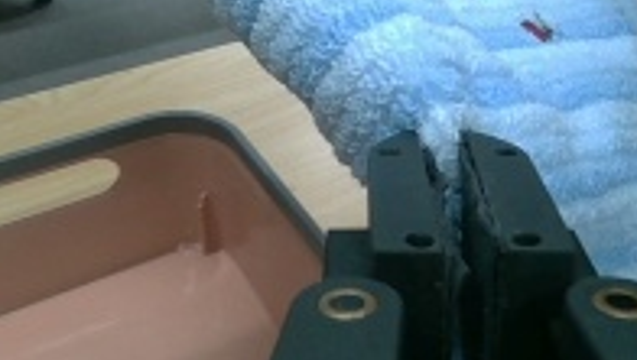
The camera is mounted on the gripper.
Which of the spot at x=511, y=283 or the spot at x=50, y=82 is the shorter distance from the camera? -> The spot at x=511, y=283
Compute the depth of the spot at x=628, y=316 in camera coordinates. I need it in centimetres. -> 6.6 cm
Give the depth of the spot at x=303, y=267 relative to the camera. I need it in centimetres. -> 30.7 cm
need distance the spot at x=430, y=274 to the spot at x=628, y=316
I need it in centimetres. -> 2.1 cm
Nearer to camera: the spot at x=430, y=274, or the spot at x=53, y=316? -> The spot at x=430, y=274
how far between the spot at x=53, y=316 and the spot at x=242, y=329
I need it in centimetres. -> 9.6 cm
Can you measure the spot at x=50, y=82 to the spot at x=303, y=267? I need it in centimetres. -> 143.3 cm
Checking: how far is the spot at x=242, y=329 from my camera right now? I need it in centimetres. -> 36.0 cm
